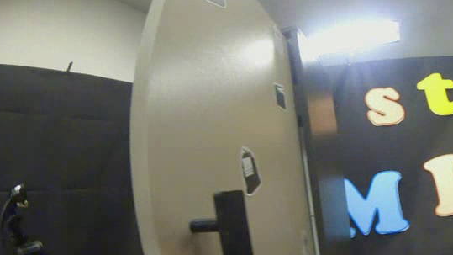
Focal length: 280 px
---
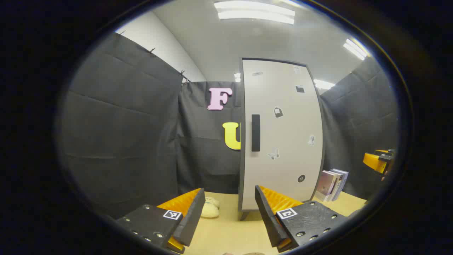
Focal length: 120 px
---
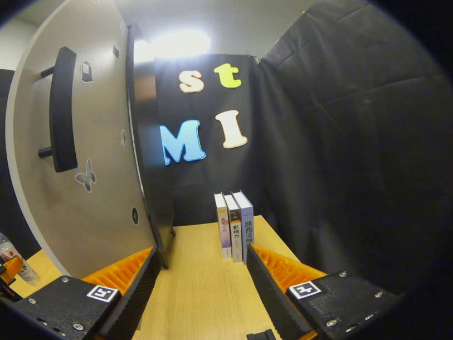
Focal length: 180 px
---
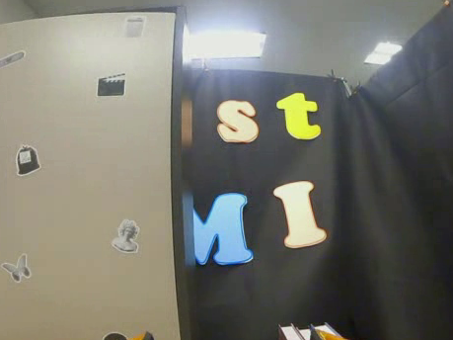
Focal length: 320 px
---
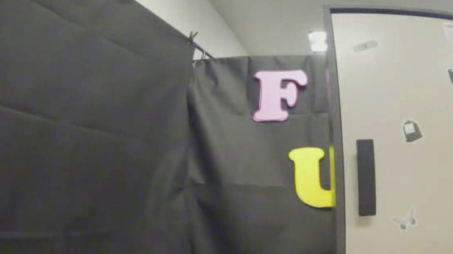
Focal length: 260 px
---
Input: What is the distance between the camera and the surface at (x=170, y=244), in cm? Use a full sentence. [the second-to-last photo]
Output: The surface at (x=170, y=244) is at a depth of 41.3 cm.
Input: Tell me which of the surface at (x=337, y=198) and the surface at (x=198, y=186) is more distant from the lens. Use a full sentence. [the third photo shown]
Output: Comparing how far the surface at (x=337, y=198) and the surface at (x=198, y=186) are from the camera, the farther is the surface at (x=198, y=186).
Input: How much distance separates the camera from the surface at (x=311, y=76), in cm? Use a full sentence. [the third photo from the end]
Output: The z-distance from the camera to the surface at (x=311, y=76) is 68.8 cm.
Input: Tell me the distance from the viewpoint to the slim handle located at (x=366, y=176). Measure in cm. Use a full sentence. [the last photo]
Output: The slim handle located at (x=366, y=176) appears at a camera distance of 37.5 cm.
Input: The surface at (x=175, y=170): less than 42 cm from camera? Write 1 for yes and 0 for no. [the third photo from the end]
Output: 0
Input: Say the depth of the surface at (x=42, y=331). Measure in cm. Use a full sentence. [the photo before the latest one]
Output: The depth of the surface at (x=42, y=331) is 37.8 cm.
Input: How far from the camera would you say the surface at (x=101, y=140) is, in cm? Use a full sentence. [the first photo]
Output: Looking through the camera, the surface at (x=101, y=140) is about 41.9 cm away.
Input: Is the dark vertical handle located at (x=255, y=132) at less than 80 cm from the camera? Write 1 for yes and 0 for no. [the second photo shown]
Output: 1
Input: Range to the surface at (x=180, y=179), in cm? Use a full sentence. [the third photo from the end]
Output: Looking through the camera, the surface at (x=180, y=179) is about 103.5 cm away.
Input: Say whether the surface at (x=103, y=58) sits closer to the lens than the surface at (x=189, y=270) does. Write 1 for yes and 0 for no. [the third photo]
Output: 1
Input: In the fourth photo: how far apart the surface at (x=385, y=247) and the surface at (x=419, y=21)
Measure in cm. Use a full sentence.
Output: The distance separating the surface at (x=385, y=247) and the surface at (x=419, y=21) is roughly 248.5 cm.
